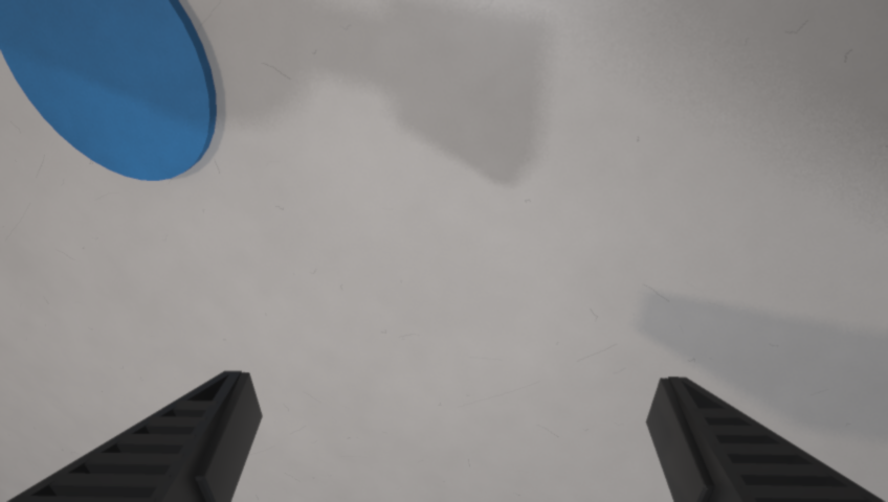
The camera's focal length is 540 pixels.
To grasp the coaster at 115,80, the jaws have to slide left.
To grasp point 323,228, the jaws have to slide left.
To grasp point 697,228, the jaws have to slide right.
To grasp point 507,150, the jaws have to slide right.
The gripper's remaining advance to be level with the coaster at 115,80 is 107 millimeters.
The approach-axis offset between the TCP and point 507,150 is 69 millimeters.
